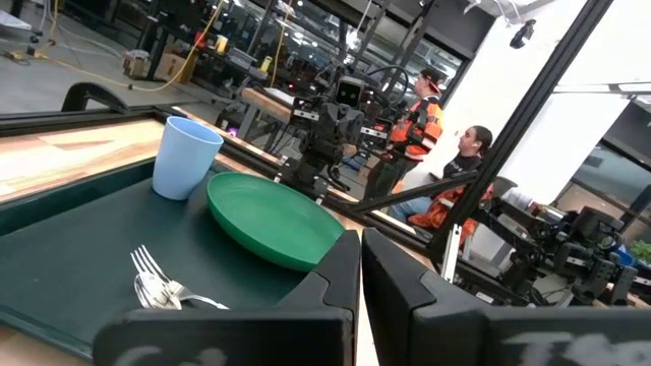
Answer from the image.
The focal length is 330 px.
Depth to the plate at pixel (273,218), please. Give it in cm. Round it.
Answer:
55 cm
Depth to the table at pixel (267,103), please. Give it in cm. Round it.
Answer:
191 cm
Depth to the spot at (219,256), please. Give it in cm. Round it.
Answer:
40 cm
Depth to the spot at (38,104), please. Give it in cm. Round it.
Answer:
224 cm
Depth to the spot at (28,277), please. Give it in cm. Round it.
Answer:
26 cm
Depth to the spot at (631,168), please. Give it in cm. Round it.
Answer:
445 cm
